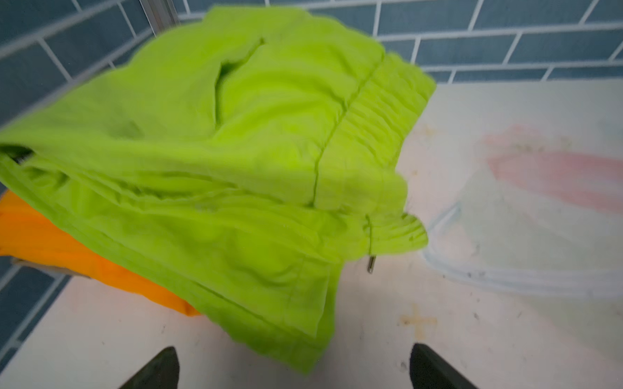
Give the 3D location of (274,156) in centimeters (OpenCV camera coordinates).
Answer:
(-2.4, -2.2, 15.0)

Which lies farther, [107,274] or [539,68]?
[539,68]

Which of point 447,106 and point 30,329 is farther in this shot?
point 447,106

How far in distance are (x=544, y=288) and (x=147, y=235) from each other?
27.8cm

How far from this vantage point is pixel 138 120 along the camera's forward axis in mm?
168

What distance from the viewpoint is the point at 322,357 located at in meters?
0.146

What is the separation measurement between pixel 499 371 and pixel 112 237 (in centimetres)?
25.1

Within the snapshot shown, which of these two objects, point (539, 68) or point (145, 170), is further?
point (539, 68)

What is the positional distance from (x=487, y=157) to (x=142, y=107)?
0.329m

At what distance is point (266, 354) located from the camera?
0.468 feet

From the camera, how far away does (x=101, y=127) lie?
0.152m

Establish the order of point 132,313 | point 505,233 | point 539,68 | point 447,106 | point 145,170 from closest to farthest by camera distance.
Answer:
point 145,170
point 132,313
point 505,233
point 447,106
point 539,68

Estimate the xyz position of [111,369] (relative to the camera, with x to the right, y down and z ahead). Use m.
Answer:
(-0.137, 0.112, 0.142)

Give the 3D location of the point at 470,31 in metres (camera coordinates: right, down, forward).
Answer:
(0.216, -0.206, 0.362)

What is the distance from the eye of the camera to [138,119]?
16.9cm

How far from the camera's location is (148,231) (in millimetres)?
146

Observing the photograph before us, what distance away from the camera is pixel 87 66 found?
28.5 centimetres

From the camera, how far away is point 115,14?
31.9cm

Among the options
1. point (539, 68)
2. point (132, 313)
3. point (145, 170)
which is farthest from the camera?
point (539, 68)

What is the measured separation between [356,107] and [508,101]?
26.2 centimetres

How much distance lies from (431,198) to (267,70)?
0.606 feet

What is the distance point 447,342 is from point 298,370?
9.8 centimetres

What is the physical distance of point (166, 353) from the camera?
0.261 feet
